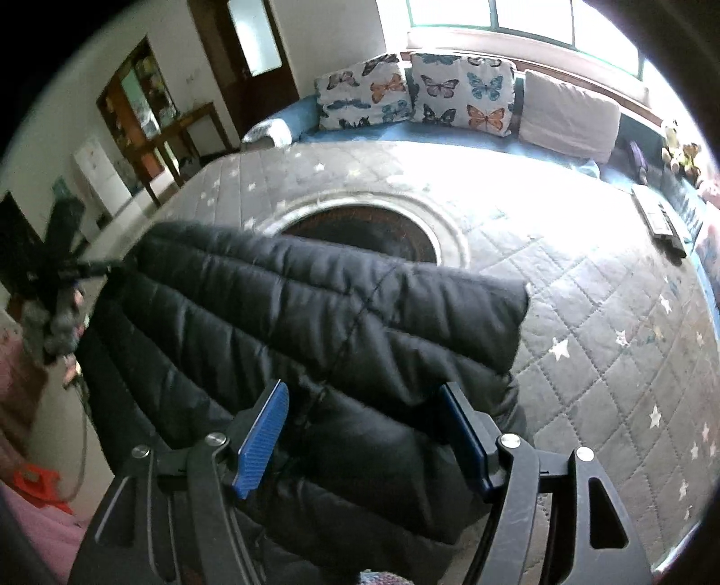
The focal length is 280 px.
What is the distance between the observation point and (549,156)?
1.001 meters

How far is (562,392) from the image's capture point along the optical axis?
0.177m

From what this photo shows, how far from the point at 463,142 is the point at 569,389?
1325mm

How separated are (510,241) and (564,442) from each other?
0.222 m

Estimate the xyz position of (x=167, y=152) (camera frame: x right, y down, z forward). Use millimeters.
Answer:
(-1817, -1479, 1819)

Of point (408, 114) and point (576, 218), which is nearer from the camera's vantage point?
point (576, 218)

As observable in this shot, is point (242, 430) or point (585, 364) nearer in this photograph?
point (242, 430)

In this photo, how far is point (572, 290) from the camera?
226mm

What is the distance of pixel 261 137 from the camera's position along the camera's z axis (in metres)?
1.154

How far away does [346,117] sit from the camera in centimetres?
137.9

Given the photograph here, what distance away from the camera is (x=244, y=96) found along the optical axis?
1.794 metres

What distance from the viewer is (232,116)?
1899 millimetres

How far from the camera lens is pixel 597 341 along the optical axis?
0.190 meters

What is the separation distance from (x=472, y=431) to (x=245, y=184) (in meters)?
0.572

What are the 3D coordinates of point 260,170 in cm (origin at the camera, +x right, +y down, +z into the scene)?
(-21.6, -29.9, 51.4)

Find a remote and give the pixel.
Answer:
(659, 218)

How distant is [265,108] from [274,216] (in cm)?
226.0

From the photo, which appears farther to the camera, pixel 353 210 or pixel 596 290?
pixel 353 210
